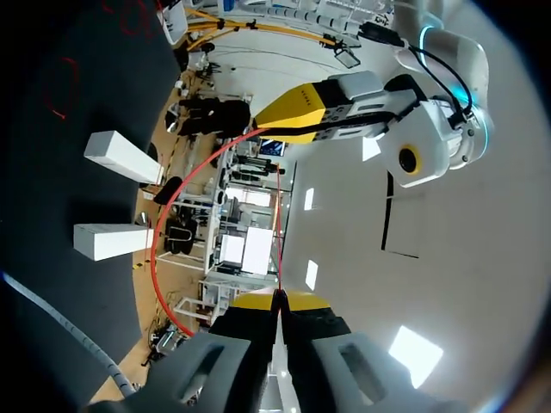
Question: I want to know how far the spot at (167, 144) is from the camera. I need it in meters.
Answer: Looks like 1.776 m.

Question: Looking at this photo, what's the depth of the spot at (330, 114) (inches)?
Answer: Approximately 4.4 in.

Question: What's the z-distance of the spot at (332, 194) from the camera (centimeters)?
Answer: Roughly 354.9 cm from the viewpoint.

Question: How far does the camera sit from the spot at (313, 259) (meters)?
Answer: Roughly 3.895 m.

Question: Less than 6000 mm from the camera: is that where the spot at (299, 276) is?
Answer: yep

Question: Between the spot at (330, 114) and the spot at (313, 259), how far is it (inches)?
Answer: I get 158.2 in.

